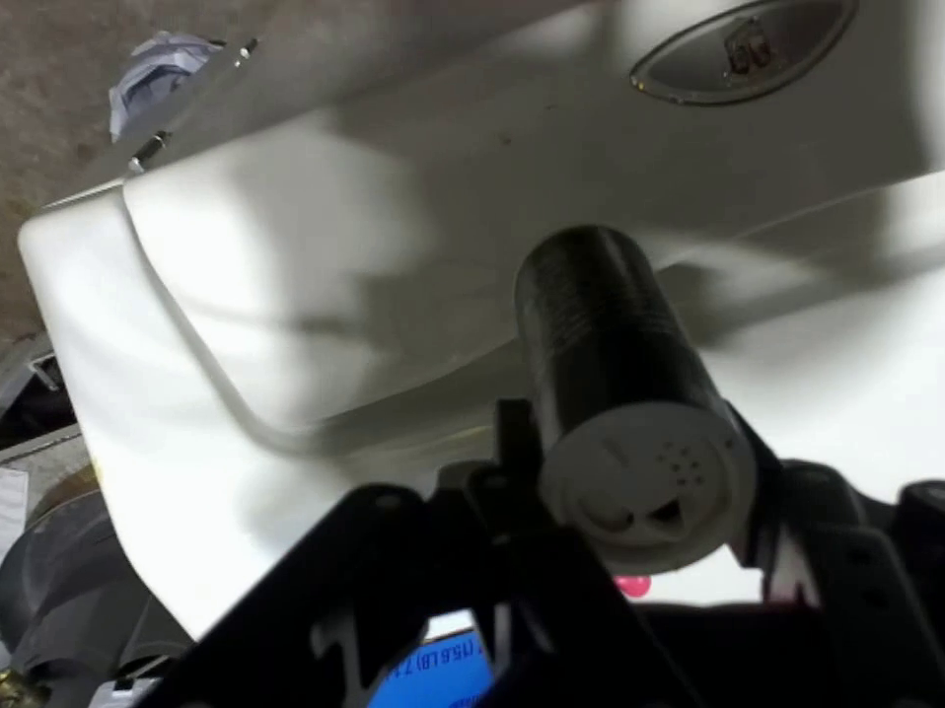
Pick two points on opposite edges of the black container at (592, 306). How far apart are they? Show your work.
Real span ≈ 3.5 cm
Edge pixels: (523, 350), (676, 318)
Span in the image = sqrt((676 - 523)^2 + (350 - 318)^2) = 156 px
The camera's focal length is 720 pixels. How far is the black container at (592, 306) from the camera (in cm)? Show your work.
Depth = focal length * real span / span in the image = 720 * 3.5 / 156 = 16.2 cm
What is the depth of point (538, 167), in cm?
30.6
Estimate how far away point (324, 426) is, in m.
0.334
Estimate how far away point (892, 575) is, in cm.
9.3
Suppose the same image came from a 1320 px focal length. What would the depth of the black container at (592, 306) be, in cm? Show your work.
Depth = focal length * real span / span in the image = 1320 * 3.5 / 156 = 29.6 cm
